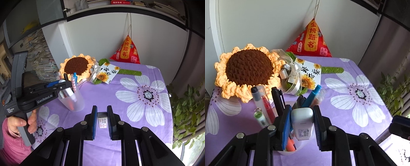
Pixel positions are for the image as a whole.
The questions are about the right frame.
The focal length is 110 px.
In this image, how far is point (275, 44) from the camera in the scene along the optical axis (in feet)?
1.78

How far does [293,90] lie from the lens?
9.79 inches

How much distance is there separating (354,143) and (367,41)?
89.3cm

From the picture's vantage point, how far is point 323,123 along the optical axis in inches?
3.37

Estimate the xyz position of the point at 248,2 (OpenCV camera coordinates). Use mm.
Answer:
(-271, -377, 321)

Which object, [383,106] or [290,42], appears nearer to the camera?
[383,106]

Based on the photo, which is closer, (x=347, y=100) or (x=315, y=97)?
(x=315, y=97)

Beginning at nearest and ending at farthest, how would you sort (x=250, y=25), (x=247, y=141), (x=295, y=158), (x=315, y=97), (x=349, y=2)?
(x=247, y=141) < (x=315, y=97) < (x=295, y=158) < (x=250, y=25) < (x=349, y=2)

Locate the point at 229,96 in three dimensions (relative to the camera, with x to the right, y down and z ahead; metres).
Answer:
(-0.169, 0.031, 0.180)

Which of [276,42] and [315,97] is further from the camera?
[276,42]

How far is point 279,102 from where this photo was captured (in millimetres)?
130

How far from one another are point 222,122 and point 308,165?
0.701 feet

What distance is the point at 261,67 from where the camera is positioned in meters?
0.23

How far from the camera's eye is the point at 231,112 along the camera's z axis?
7.79 inches

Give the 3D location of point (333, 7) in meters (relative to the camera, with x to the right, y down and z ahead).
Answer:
(0.150, -0.425, 0.460)

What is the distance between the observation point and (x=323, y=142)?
0.07m

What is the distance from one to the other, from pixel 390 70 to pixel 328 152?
781 millimetres

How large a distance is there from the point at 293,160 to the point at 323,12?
2.084 ft

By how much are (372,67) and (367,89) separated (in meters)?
0.57

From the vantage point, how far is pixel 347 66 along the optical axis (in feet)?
1.48

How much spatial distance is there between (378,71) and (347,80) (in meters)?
0.59

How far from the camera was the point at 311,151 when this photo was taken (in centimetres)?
18.6

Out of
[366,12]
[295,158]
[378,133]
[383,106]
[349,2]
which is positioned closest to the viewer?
[295,158]
